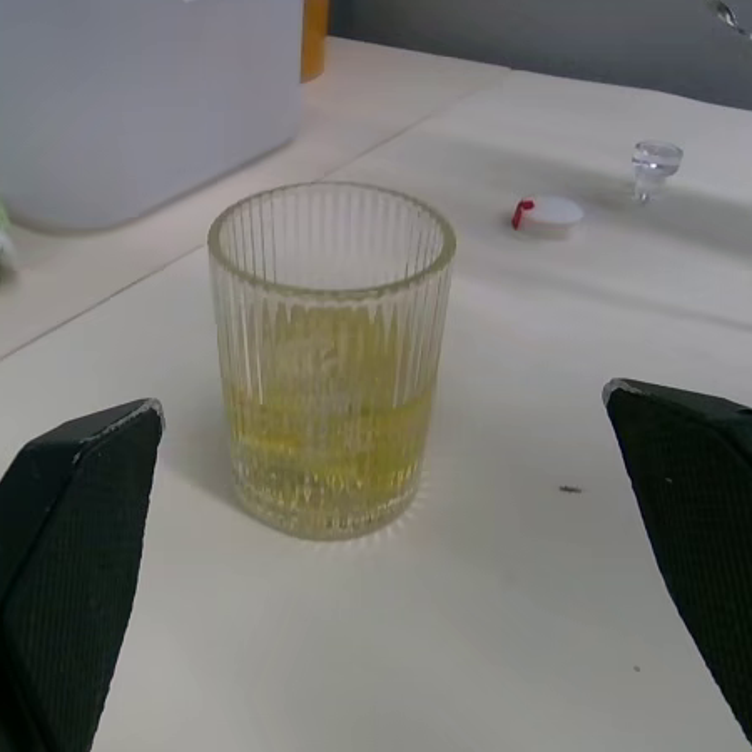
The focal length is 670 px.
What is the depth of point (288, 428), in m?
0.194
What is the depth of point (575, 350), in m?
0.294
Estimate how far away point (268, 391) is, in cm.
18.9
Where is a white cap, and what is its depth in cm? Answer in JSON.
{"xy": [542, 216], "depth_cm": 37.9}
